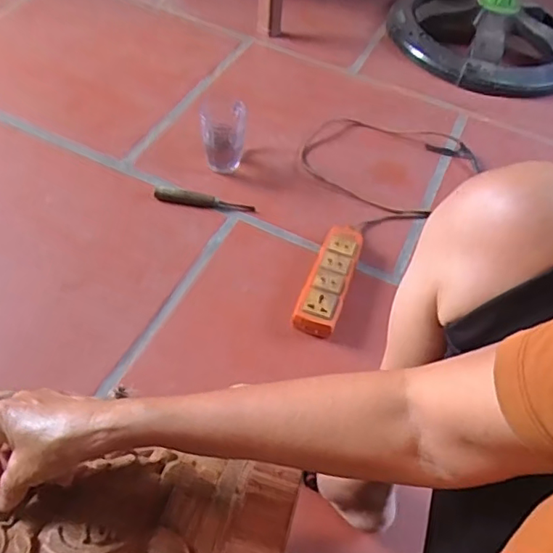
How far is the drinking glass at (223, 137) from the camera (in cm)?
96.3
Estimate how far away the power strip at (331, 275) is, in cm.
83.8
